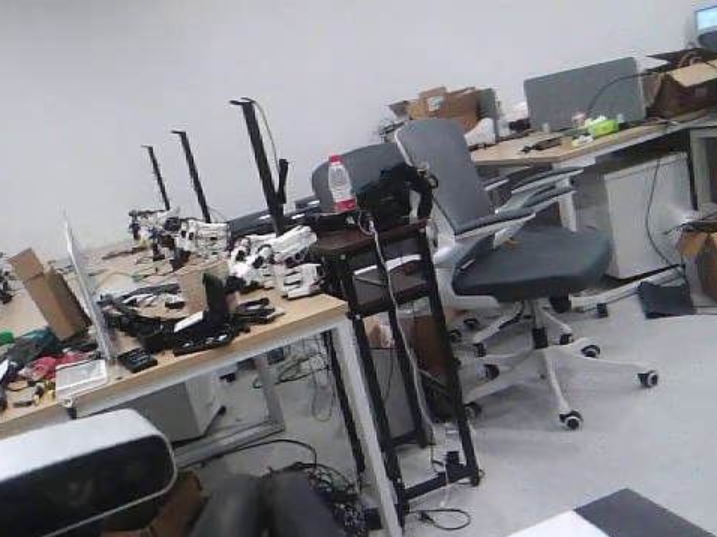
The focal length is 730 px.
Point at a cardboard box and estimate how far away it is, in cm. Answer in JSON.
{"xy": [714, 251], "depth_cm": 292.3}
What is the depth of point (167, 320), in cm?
202.2
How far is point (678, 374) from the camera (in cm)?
253.9
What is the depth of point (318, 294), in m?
1.996
